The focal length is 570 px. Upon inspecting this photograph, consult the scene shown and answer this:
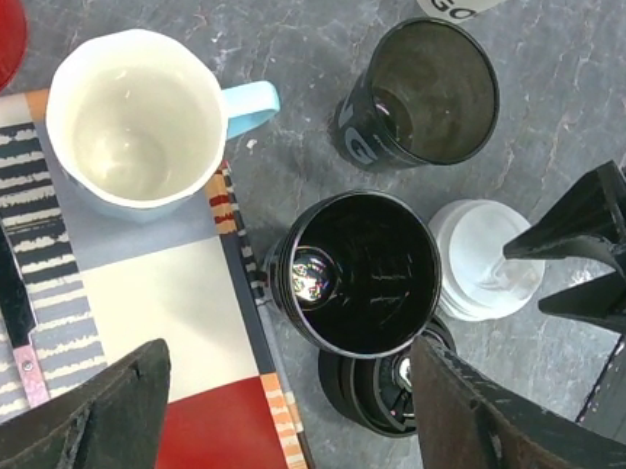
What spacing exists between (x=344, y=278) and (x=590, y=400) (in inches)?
10.30

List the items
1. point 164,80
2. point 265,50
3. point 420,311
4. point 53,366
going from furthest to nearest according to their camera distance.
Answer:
1. point 265,50
2. point 53,366
3. point 420,311
4. point 164,80

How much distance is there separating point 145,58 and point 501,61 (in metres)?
0.318

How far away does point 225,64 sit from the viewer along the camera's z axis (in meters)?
0.402

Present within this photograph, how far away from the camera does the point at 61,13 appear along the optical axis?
368 millimetres

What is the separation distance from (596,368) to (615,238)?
0.243 meters

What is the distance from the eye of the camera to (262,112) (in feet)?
1.010

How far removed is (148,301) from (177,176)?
0.293 ft

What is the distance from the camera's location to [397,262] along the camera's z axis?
0.341 m

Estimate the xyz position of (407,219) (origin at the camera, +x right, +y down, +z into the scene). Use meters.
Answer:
(0.052, -0.008, 0.319)

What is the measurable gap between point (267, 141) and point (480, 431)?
0.338 metres

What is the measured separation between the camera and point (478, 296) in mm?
421

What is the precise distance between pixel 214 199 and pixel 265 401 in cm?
14.0

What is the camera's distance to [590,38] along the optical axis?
51.9 centimetres

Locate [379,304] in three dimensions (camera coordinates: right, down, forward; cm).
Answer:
(4.0, 4.2, 34.4)

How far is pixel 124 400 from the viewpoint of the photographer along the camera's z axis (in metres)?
0.107

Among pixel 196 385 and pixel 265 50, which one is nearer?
pixel 196 385

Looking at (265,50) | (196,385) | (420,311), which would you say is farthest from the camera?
(265,50)

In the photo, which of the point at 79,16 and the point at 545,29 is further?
the point at 545,29

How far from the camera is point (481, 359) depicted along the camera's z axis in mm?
449

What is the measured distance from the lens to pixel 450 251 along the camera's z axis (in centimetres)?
41.8

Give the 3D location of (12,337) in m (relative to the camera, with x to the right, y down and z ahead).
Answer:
(-0.181, 0.062, 0.332)

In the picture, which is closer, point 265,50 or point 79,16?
point 79,16
